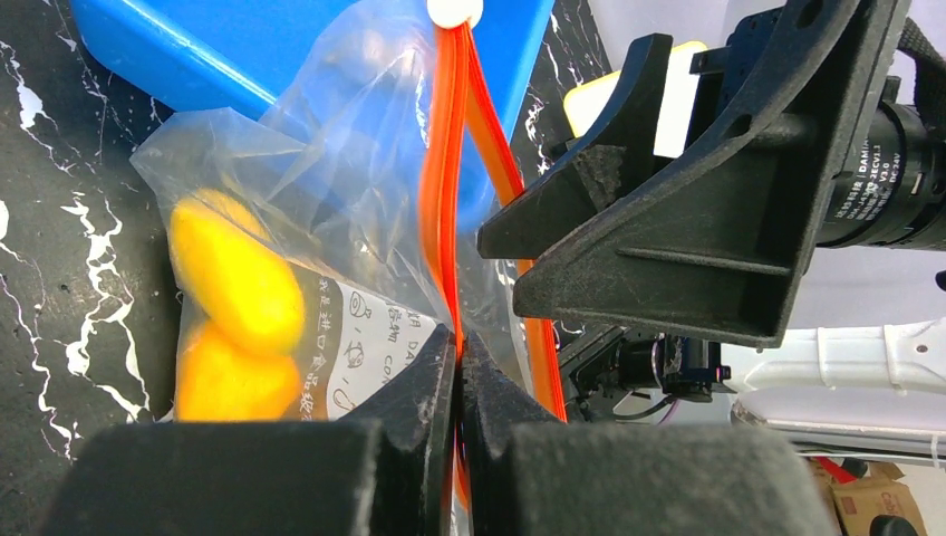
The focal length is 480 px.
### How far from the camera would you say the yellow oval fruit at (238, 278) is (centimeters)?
Roughly 27.3 cm from the viewpoint.

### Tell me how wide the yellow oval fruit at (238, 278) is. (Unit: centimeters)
It measures about 5.4 cm.

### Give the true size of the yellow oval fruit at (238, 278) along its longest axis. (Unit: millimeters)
Best guess, 112 mm.

